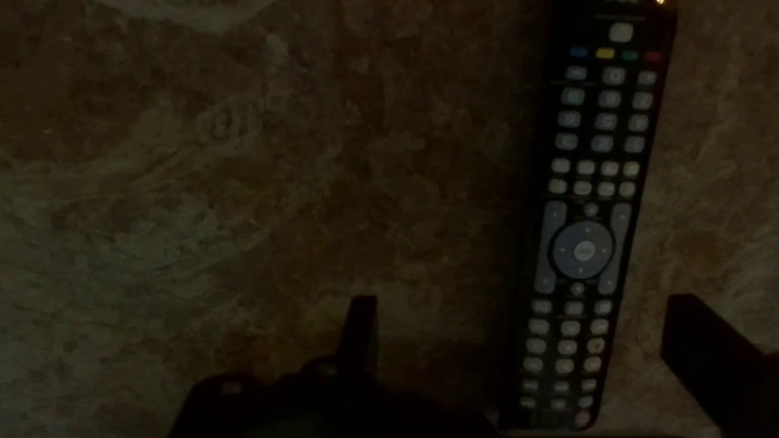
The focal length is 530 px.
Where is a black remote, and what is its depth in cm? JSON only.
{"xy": [616, 13], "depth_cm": 18.3}
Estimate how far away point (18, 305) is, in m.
0.230
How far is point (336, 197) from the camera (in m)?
0.232
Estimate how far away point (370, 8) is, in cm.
20.9
